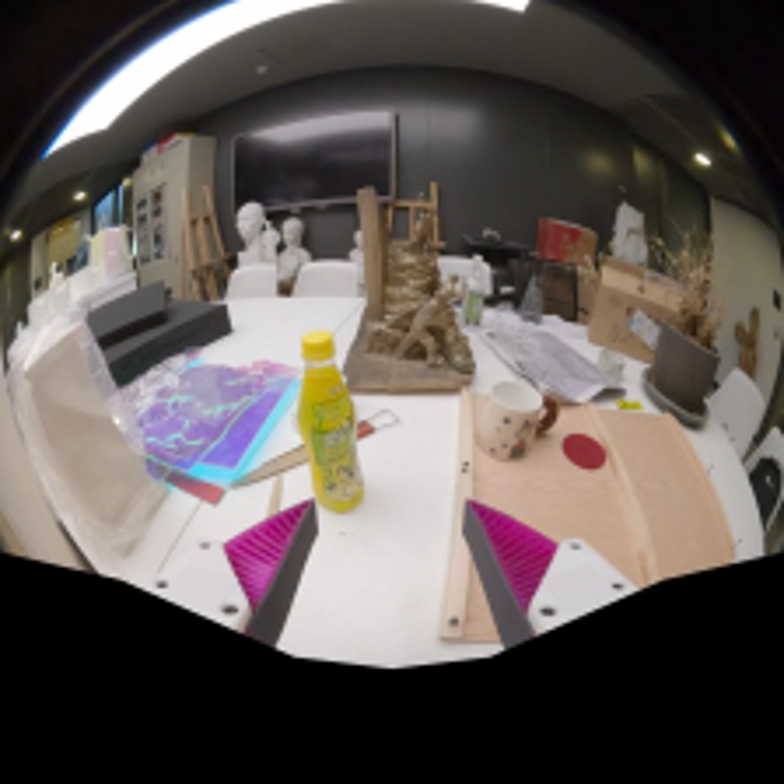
Is a gripper opening of 10cm too small to fit around the small plastic bottle at [327, 421]? Nope
For the small cup at [512, 418], the stationary target, which direction must the small plastic bottle at [327, 421] be moved horizontally in the image? Right
Which way across the photo must the red round coaster at [586, 453] be dragged so that it reaches the small plastic bottle at [327, 421]? Answer right or left. Left
Is the small plastic bottle at [327, 421] a place that the red round coaster at [586, 453] reaches by moving closer to the camera or farther from the camera? Closer
